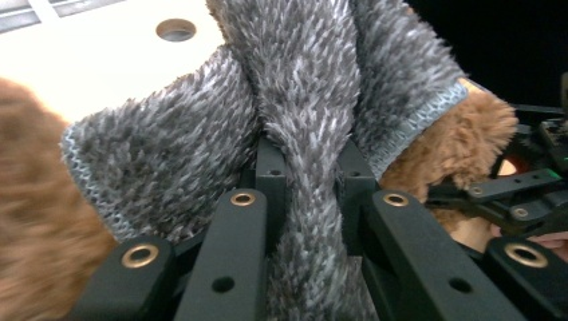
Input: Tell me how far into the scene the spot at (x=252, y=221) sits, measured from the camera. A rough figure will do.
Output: 7 centimetres.
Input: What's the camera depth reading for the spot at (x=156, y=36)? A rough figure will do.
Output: 34 centimetres.
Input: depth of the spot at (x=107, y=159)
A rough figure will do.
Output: 9 centimetres.
